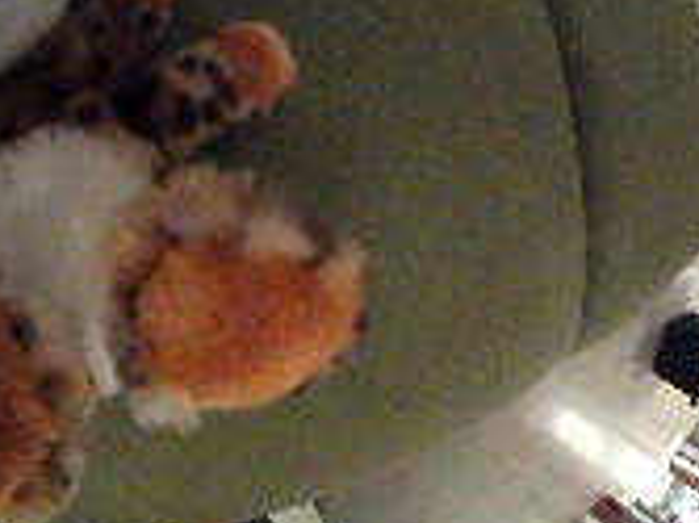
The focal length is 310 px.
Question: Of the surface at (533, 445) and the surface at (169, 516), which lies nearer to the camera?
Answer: The surface at (169, 516).

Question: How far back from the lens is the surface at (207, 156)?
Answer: 0.109 m.

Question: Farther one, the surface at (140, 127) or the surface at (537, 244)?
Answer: The surface at (537, 244).

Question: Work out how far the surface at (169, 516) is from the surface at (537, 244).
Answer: 0.267 m.

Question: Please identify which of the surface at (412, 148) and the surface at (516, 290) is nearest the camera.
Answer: The surface at (412, 148).

